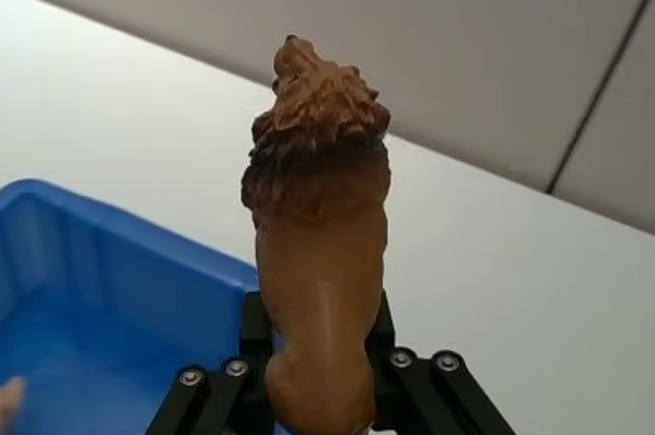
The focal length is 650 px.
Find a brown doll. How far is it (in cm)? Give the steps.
Pixel: (319, 172)
Endpoints: (256, 236), (385, 243)
Size in pixels = √((385 - 256)² + (243 - 236)²) = 129 px
True size ≈ 3.0 cm
Depth = focal length × true size / size in pixels = 650 × 3.0 / 129 = 15.1 cm
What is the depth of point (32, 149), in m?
0.445
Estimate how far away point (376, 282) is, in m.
0.149
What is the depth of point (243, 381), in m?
0.145
